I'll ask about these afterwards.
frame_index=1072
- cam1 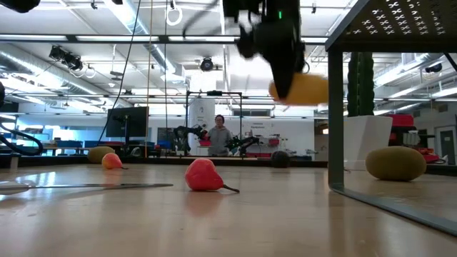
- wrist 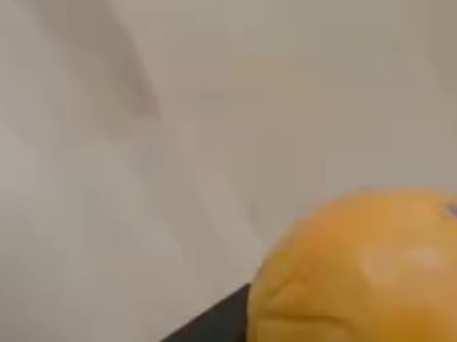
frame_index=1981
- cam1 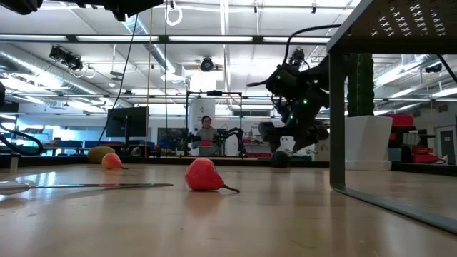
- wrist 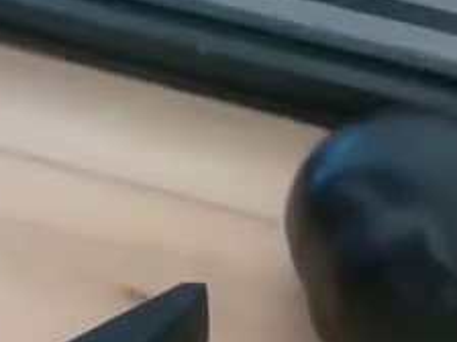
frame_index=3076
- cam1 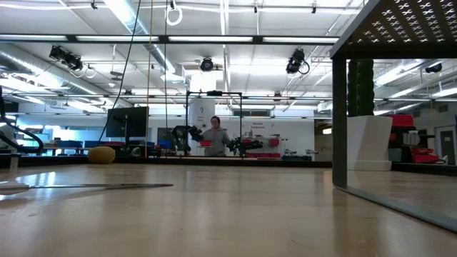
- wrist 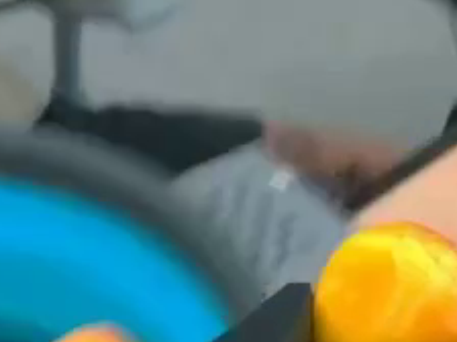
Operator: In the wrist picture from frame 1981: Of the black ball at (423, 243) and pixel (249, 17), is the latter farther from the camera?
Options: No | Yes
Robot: Yes
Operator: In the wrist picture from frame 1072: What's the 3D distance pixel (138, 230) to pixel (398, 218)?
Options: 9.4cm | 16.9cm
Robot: 16.9cm
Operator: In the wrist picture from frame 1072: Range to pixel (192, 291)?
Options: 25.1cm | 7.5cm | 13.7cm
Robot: 25.1cm
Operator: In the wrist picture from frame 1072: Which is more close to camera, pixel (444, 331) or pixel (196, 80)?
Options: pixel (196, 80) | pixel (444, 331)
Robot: pixel (444, 331)
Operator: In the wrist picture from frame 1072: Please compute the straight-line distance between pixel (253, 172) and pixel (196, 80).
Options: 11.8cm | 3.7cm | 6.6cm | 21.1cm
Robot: 3.7cm
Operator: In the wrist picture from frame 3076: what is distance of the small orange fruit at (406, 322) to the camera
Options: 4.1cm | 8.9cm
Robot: 8.9cm
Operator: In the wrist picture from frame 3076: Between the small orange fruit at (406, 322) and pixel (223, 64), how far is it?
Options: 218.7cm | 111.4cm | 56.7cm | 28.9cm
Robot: 218.7cm
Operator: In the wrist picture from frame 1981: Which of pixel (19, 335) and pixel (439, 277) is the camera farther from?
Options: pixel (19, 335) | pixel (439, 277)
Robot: pixel (19, 335)
